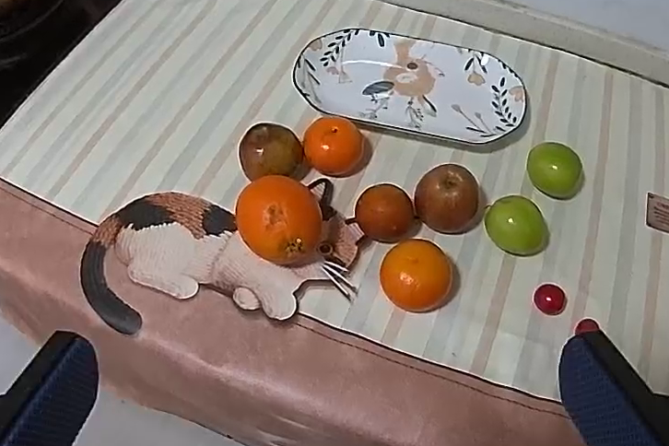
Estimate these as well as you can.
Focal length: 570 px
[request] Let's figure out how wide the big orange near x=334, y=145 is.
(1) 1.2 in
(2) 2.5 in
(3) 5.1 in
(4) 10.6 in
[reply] 2
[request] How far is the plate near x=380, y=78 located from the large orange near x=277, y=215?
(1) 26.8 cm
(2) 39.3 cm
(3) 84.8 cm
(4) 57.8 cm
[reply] 1
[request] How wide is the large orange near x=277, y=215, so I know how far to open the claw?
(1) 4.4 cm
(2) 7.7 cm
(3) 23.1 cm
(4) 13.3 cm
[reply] 2
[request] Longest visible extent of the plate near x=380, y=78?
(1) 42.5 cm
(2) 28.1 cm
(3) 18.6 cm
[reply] 2
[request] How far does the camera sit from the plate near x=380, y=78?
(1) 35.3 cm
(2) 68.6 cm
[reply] 2
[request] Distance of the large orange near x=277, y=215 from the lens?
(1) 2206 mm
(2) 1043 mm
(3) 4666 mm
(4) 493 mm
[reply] 4
